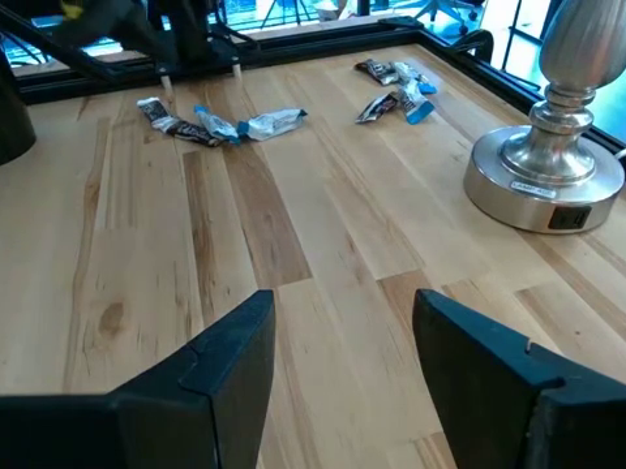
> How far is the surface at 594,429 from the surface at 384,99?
51.7 cm
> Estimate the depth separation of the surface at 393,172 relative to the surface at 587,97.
11.0 cm
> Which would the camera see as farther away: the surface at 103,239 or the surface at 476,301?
the surface at 103,239
